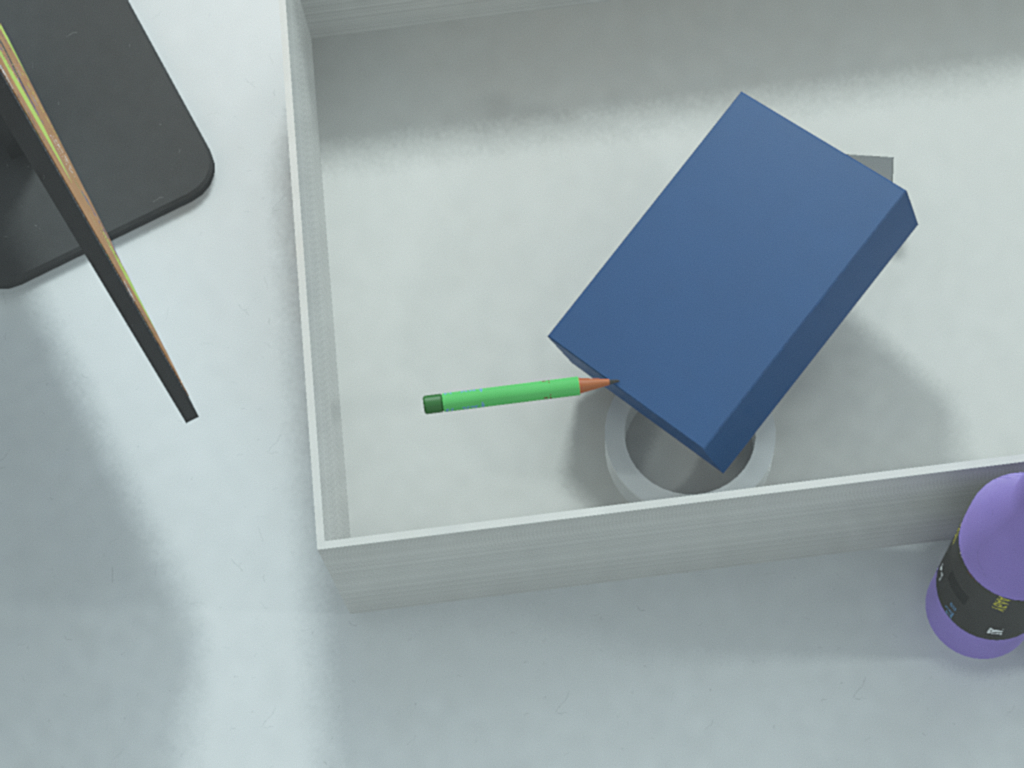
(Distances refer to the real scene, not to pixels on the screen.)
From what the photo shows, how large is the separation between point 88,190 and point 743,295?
435 millimetres

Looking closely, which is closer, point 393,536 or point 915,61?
point 393,536

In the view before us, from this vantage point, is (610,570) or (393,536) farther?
(610,570)

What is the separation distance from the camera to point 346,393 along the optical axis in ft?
3.600

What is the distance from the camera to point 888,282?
1105 millimetres

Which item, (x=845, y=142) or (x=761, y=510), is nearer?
(x=761, y=510)

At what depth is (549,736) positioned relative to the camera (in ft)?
3.314

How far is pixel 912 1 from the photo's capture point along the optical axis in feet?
3.885

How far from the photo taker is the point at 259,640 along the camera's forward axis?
104.2 cm

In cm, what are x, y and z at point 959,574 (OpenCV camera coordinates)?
(23.1, 9.8, 93.2)

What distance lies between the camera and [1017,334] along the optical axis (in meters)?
1.086

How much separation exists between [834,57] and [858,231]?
0.727 ft

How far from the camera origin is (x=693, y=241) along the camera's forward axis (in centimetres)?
102.2

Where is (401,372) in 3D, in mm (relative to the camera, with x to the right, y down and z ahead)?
(-67, -7, 1101)

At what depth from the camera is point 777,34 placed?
1.180 m

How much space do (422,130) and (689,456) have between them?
281 mm

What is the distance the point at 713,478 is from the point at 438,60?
1.116 ft
